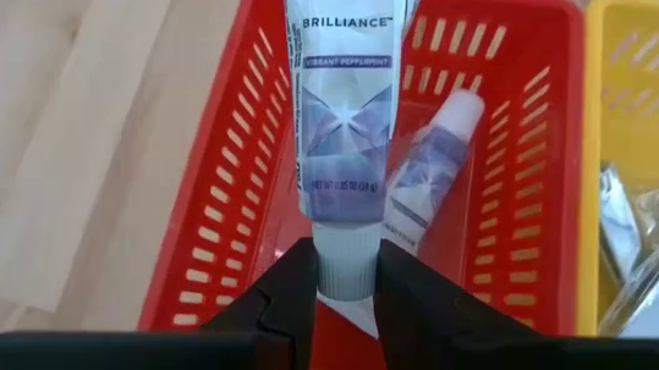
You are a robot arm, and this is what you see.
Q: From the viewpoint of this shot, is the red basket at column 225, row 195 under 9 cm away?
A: no
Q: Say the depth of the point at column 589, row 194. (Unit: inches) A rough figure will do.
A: approximately 4 in
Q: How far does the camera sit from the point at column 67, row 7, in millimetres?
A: approximately 211 mm
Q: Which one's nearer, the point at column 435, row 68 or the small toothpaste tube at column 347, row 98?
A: the small toothpaste tube at column 347, row 98
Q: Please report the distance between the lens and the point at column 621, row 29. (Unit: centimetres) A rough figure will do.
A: approximately 14 cm
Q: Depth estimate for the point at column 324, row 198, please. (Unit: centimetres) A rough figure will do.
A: approximately 9 cm
